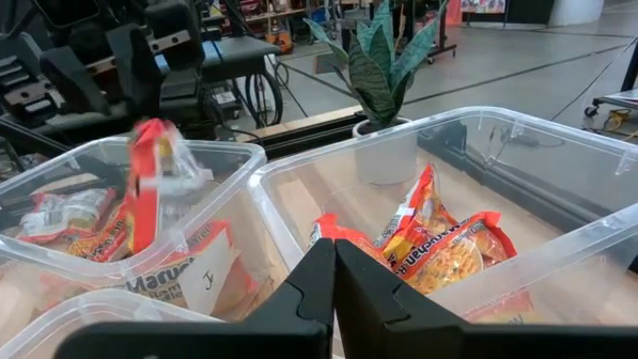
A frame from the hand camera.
Query: How far to the side of the end effector does the white pot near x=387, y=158 lie, in inches?
Result: Right 3.1 in.
Query: Distance from the end of the fingers to the packet near x=325, y=228, please. Use inches.
Result: About 7.3 in.
Query: Along the approach direction, how far must the gripper still advance to reach the white pot, in inches?
Result: About 9.8 in.
